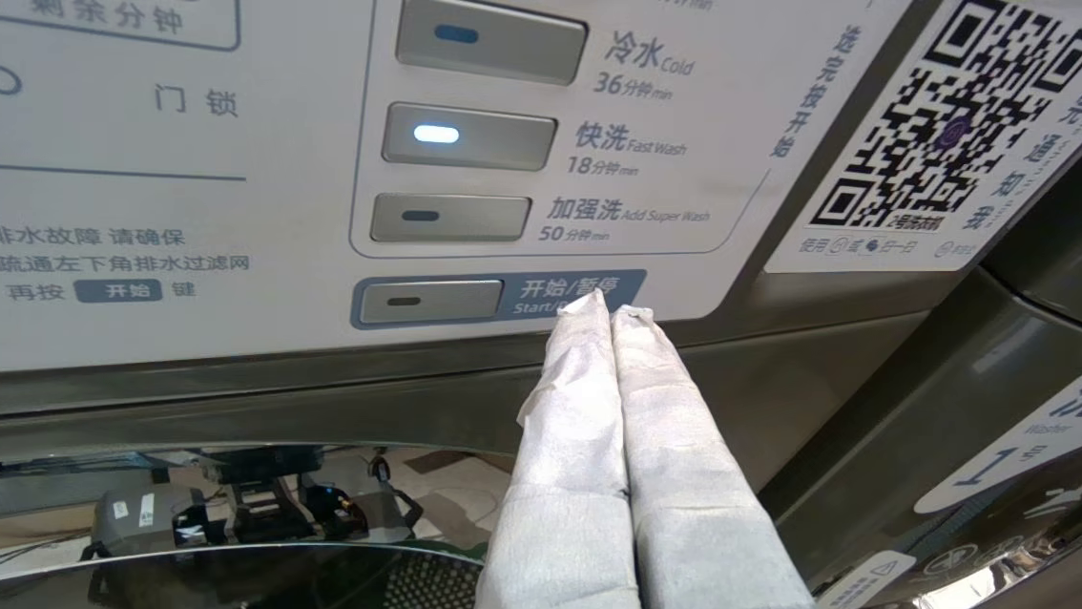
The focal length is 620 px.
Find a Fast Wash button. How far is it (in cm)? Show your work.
Location: (468, 137)
Edge pixels: (386, 131), (549, 148)
Size in pixels = sqrt((549 - 386)^2 + (148 - 131)^2) = 164 px
Real size: about 2.8 cm
Distance from the camera = focal length * real size / size in pixels = 620 * 2.8 / 164 = 10.6 cm
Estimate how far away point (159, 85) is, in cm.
7.7
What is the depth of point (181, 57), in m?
0.076
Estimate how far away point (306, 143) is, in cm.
9.0
